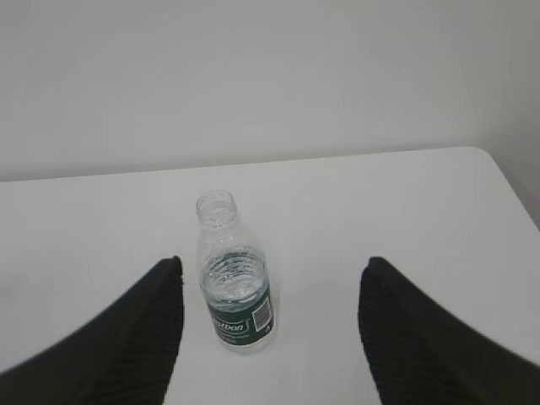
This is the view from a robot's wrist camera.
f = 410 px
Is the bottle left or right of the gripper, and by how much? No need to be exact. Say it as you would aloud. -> three centimetres to the left
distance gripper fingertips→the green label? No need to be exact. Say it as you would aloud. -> twenty-six centimetres
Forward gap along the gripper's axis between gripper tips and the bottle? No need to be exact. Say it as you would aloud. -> eighteen centimetres
